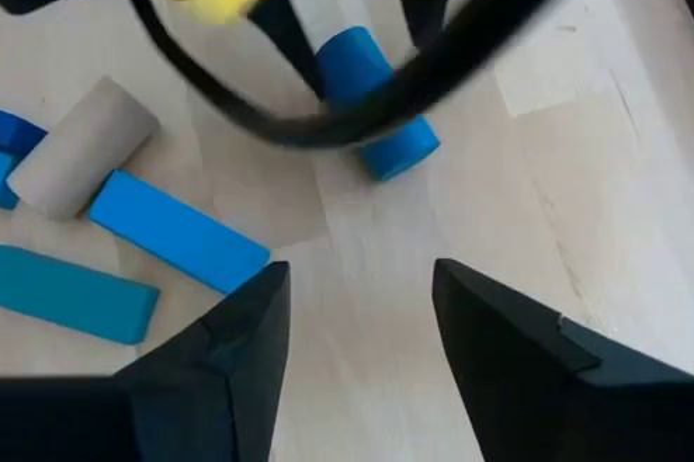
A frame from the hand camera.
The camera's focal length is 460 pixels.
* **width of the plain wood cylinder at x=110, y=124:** 29 mm
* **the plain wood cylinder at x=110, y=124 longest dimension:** 60 mm
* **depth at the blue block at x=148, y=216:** 195 mm
